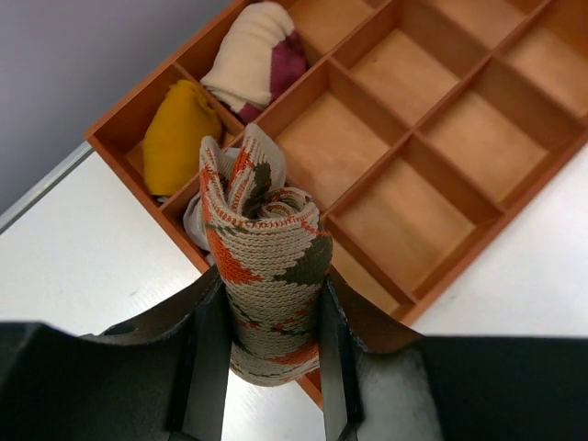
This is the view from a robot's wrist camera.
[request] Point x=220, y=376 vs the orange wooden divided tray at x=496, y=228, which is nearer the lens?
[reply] Point x=220, y=376
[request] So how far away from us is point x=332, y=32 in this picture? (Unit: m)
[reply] Approximately 0.314 meters
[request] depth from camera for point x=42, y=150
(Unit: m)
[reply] Approximately 0.317 meters
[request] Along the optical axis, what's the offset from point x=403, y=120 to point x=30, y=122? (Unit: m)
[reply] Approximately 0.039 meters
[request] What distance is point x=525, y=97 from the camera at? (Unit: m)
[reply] Approximately 0.262 meters
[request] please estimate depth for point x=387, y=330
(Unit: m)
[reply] Approximately 0.076 meters
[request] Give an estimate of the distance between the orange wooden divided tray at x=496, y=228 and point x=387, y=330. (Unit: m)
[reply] Approximately 0.191 meters
